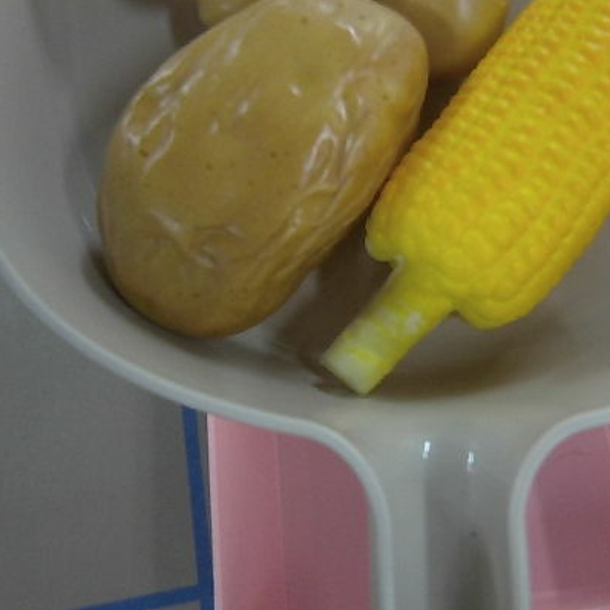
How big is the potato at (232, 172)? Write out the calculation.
Actual span ~ 9.2 cm
Opposite edges: (124, 296), (379, 5)
Apparent span = sqrt((379 - 124)**2 + (296 - 5)**2) = 387 px
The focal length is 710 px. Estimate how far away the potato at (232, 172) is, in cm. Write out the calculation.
Depth = focal length * actual span / apparent span = 710 * 9.2 / 387 = 16.9 cm
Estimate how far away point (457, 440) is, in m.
0.144
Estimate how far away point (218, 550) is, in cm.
36.6
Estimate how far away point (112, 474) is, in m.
0.495
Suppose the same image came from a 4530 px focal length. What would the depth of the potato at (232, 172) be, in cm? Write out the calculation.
Depth = focal length * actual span / apparent span = 4530 * 9.2 / 387 = 107.7 cm
